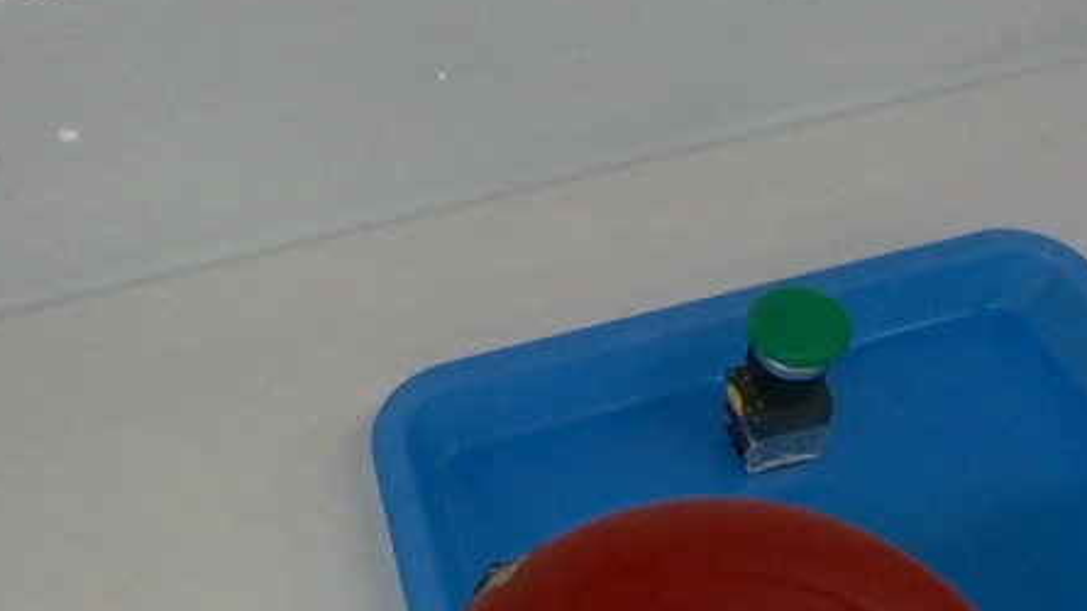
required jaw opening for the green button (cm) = 3.8
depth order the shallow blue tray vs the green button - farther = shallow blue tray
